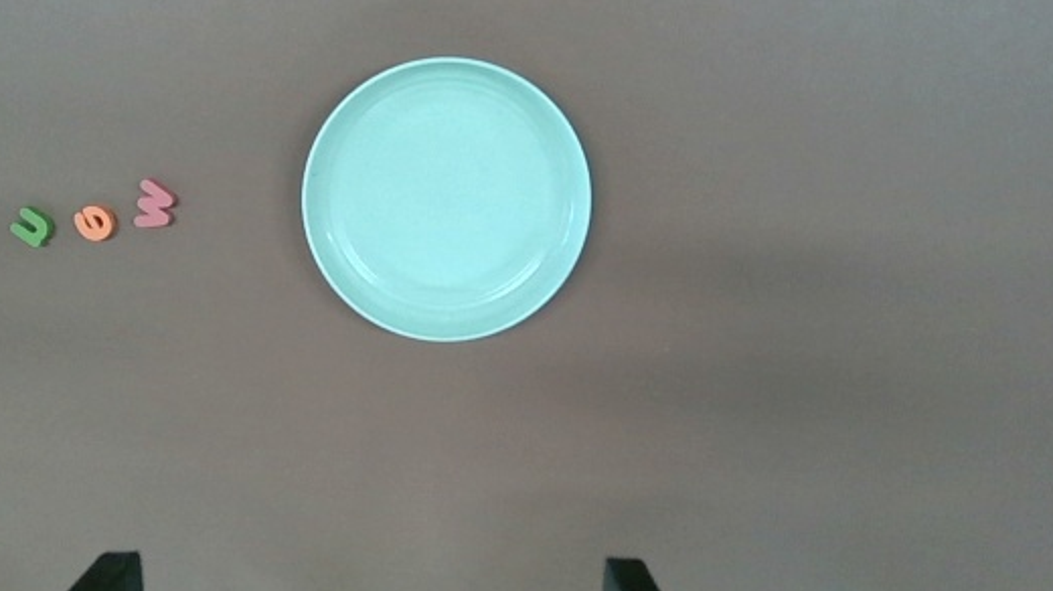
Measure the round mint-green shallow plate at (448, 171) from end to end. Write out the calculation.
True size ~ 19.8 cm
Endpoints: (302, 199), (590, 199)
Size in pixels = 590 - 302 = 288 px
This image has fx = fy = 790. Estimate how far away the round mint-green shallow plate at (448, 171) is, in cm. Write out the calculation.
Distance = focal length * true size / size in pixels = 790 * 19.8 / 288 = 54.3 cm
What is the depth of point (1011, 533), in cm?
63.8
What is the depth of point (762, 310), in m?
0.584
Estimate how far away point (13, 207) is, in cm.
57.2
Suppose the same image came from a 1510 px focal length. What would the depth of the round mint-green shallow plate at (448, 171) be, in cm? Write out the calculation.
Distance = focal length * true size / size in pixels = 1510 * 19.8 / 288 = 103.8 cm
